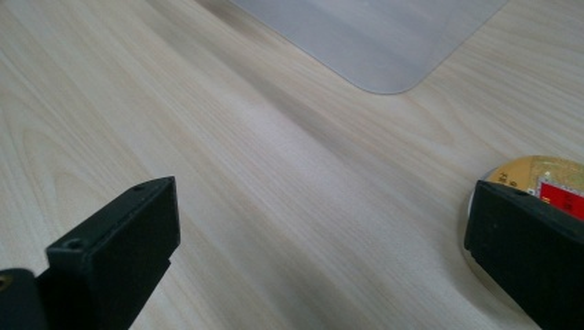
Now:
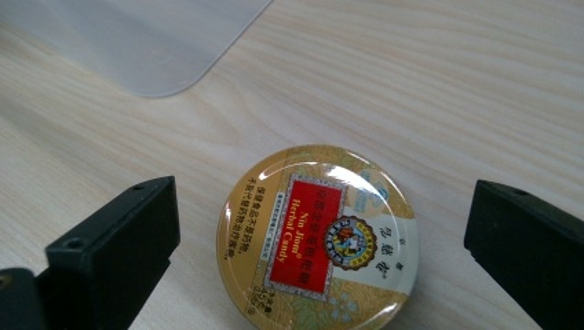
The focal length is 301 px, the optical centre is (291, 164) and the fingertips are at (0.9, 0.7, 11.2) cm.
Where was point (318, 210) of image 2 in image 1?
[567, 210]
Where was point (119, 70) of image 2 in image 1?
[343, 66]
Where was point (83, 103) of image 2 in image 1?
[315, 86]
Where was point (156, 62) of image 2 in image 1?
[375, 65]
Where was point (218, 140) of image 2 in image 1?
[434, 139]
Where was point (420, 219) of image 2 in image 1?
out of view
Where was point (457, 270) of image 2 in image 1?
out of view
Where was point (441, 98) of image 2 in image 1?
out of view
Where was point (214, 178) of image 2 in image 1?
[434, 168]
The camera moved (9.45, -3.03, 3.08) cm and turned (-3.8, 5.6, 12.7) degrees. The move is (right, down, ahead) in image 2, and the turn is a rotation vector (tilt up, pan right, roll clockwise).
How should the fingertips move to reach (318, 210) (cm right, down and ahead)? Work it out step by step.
Same point in image 1: (567, 210)
Lens distortion: small
With the camera's turn undone = (567, 210) rotated by (3.8, -5.6, -12.7) degrees = (518, 133)
Disparity in x = 518 - 318 = 200 px
Pixels from centre = 518 - 291 = 227 px
Depth = (focal length × move right - pixels from centre × move ahead) / disparity = (301 × 9.45 - 227 × 3.08) / 200 = (2844.45 - 699.16) / 200 = 2145.29 / 200 = 10.7 cm
Right of the camera = (x - centre x) × depth / focal length = (318 - 291) × 10.7 / 301 = 1.0 cm
Down from the camera = (y - centre y) × depth / focal length = (210 - 164) × 10.7 / 301 = 1.6 cm
From the fingertips = (right, down, depth) - fingertips = (1.0, 1.6, 10.7) - (0.9, 0.7, 11.2) = (0.1, 0.9, -0.5) cm
Would closing now pinch that exact spot? yes
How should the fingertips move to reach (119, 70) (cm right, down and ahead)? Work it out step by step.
Same point in image 1: (343, 66)
Lens distortion: small
With the camera's turn undone = (343, 66) rotated by (3.8, -5.6, -12.7) degrees = (289, 38)
Disparity in x = 289 - 119 = 170 px
Pixels from centre = 289 - 291 = -2 px
Depth = (focal length × move right - pixels from centre × move ahead) / disparity = (301 × 9.45 - (-2) × 3.08) / 170 = (2844.45 - (-6.16)) / 170 = 2850.61 / 170 = 16.8 cm
Right of the camera = (x - centre x) × depth / focal length = (119 - 291) × 16.8 / 301 = -9.6 cm
Down from the camera = (y - centre y) × depth / focal length = (70 - 164) × 16.8 / 301 = -5.2 cm
From the fingertips = (right, down, depth) - fingertips = (-9.6, -5.2, 16.8) - (0.9, 0.7, 11.2) = (-10.5, -5.9, 5.6) cm
Would closing now pinch that exact spot? no
